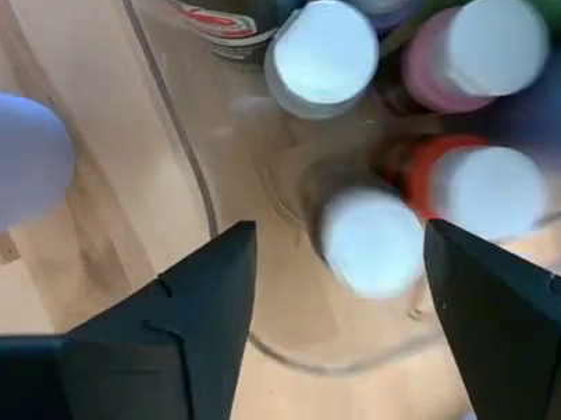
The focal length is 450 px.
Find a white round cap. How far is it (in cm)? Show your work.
Pixel: (494, 43)
Endpoints: (441, 45), (549, 45)
Span in pixels = 549 - 441 = 108 px
Real span: about 2.9 cm
Depth = focal length * real span / span in pixels = 450 * 2.9 / 108 = 12.1 cm
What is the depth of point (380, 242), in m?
0.142
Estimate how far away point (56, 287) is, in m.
0.222
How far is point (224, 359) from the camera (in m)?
0.080
